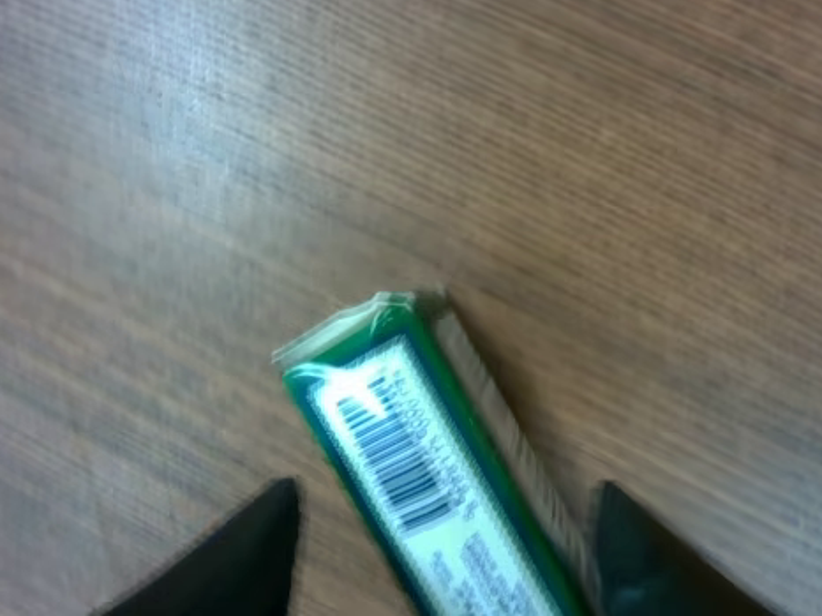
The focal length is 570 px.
- tool tip to the barcode @ (399, 465) (cm): 1
